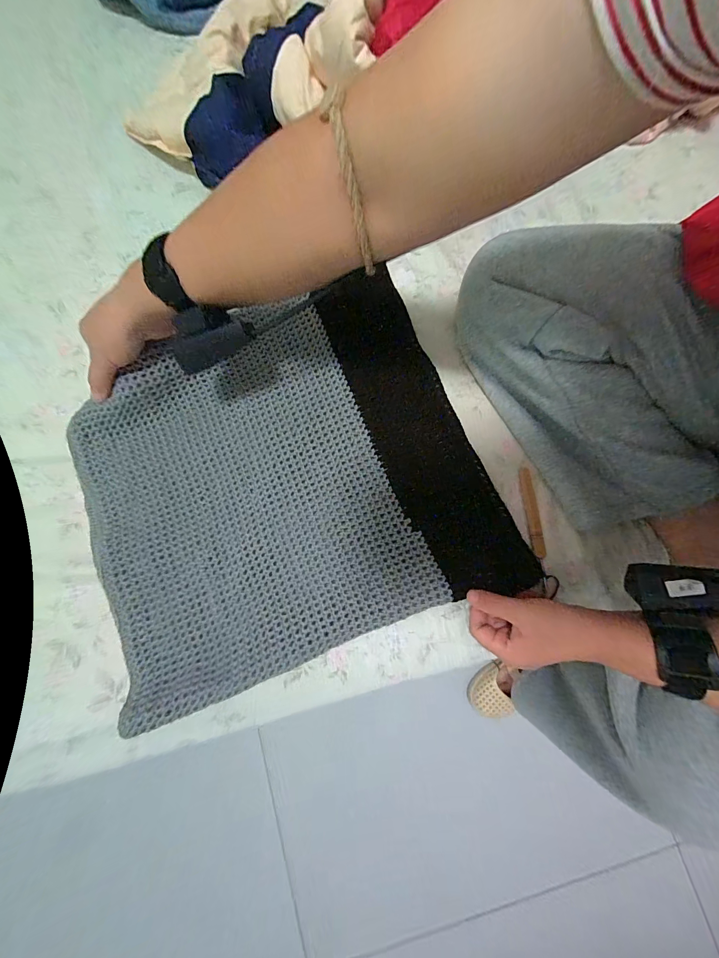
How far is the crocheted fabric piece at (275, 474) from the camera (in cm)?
36.0
